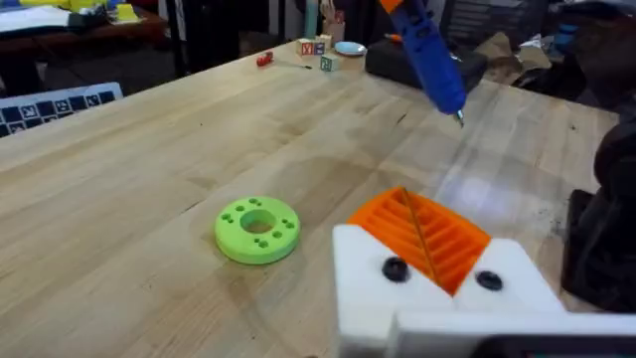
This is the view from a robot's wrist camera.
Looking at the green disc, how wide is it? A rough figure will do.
about 3 inches

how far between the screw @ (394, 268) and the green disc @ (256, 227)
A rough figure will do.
about 12 inches

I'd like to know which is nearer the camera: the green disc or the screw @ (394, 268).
the screw

